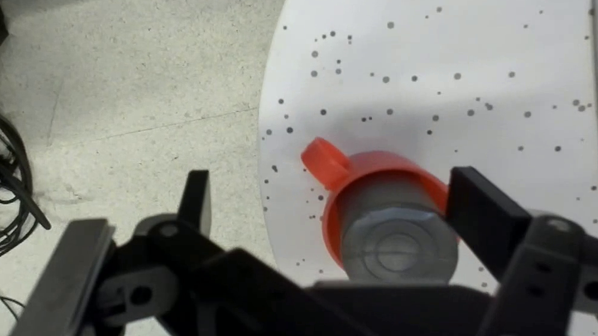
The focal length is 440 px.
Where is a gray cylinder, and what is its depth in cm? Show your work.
Position in the image: (399, 238)
Opposite edges: (341, 229), (450, 227)
Span in pixels = sqrt((450 - 341)^2 + (229 - 227)^2) = 109 px
Physical span: about 3.8 cm
Depth = focal length * physical span / span in pixels = 440 * 3.8 / 109 = 15.3 cm
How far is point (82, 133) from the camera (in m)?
0.844
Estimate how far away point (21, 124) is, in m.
0.856
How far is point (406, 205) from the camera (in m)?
0.156
